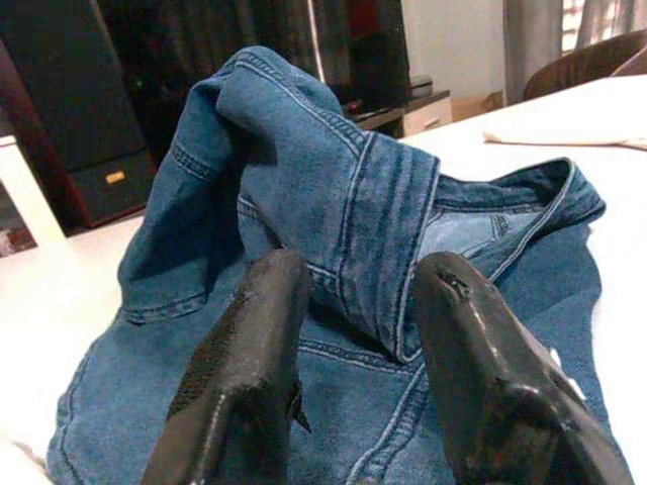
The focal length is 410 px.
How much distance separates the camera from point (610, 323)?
about 20.0 centimeters
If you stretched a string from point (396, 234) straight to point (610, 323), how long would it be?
about 12.1 centimeters
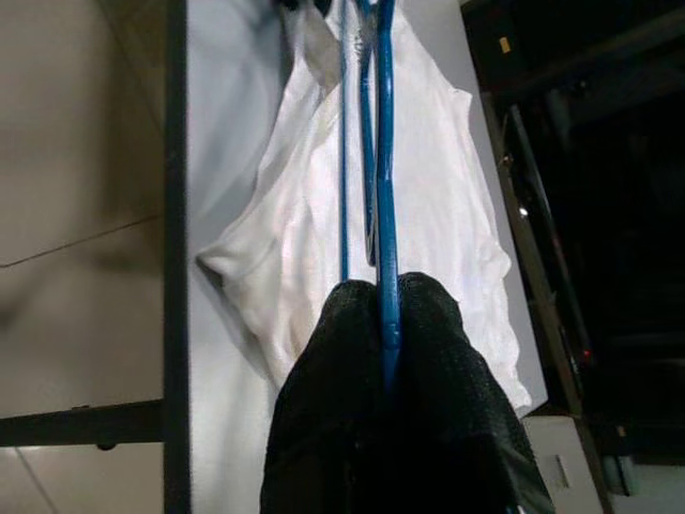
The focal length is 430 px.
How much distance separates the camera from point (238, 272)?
about 19.2 centimeters
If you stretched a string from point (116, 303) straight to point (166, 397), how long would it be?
about 79.2 centimeters
